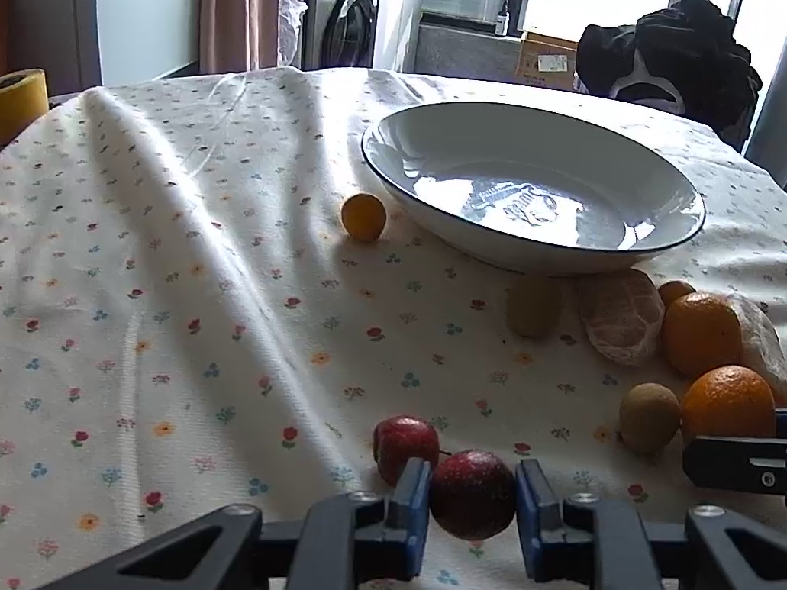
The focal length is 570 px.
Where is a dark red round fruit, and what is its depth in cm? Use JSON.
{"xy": [471, 484], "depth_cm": 13.2}
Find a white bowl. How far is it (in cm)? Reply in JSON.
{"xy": [526, 188], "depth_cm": 36.9}
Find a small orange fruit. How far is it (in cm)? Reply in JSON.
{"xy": [730, 401], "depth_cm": 19.7}
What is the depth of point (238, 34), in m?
1.075
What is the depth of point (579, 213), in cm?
35.3
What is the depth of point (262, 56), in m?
1.204
